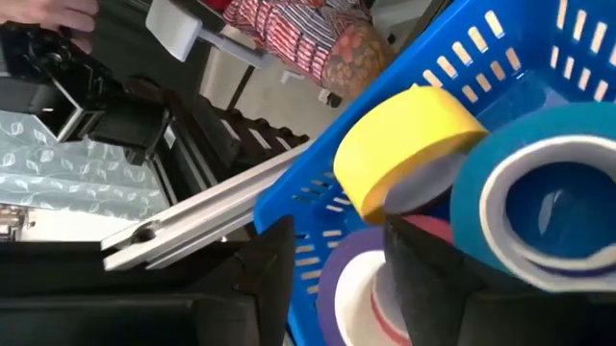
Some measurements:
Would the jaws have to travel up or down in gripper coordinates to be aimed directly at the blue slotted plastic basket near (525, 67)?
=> up
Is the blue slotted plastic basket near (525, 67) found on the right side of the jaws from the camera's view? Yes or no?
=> Yes.
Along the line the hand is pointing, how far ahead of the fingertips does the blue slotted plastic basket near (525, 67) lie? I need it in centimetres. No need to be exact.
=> 6
